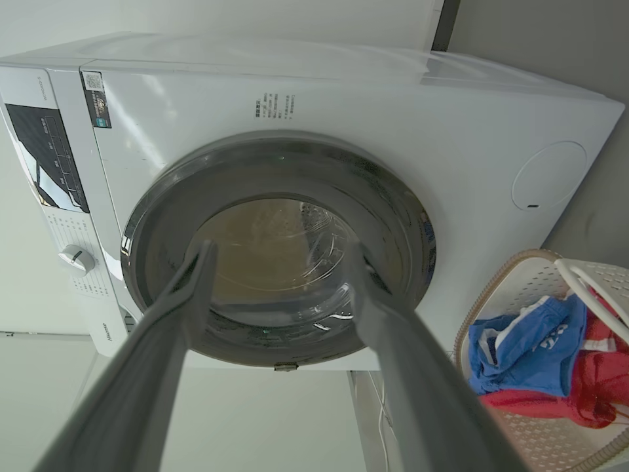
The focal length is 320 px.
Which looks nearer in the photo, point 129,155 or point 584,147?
point 129,155

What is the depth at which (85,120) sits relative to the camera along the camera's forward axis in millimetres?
360

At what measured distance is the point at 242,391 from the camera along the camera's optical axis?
4.445ft

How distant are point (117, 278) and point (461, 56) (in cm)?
89.7

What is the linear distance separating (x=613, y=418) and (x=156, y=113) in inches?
25.99

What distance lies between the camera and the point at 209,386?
1341mm

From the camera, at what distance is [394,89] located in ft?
1.279

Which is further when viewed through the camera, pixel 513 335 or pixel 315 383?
pixel 315 383

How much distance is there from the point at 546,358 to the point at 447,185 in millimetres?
259

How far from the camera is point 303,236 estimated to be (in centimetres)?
55.8

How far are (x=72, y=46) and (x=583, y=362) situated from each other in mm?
828

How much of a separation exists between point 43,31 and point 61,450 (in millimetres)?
1077

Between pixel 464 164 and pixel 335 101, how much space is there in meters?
0.204

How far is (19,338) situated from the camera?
1.321 metres

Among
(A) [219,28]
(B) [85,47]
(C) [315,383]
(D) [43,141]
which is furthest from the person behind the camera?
(C) [315,383]

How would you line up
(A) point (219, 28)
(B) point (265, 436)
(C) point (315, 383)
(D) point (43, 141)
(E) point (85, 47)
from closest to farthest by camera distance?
(D) point (43, 141), (E) point (85, 47), (A) point (219, 28), (B) point (265, 436), (C) point (315, 383)

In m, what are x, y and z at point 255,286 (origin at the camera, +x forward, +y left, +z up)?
(0.612, 0.115, -0.097)

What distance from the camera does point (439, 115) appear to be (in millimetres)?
417

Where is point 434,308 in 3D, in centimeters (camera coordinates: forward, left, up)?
(63.9, -22.2, -13.6)

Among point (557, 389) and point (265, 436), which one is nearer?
point (557, 389)

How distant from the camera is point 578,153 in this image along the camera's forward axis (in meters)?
0.481

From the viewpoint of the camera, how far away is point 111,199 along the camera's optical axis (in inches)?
16.80

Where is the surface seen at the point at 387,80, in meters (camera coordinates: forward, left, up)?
(0.390, -0.085, 0.183)
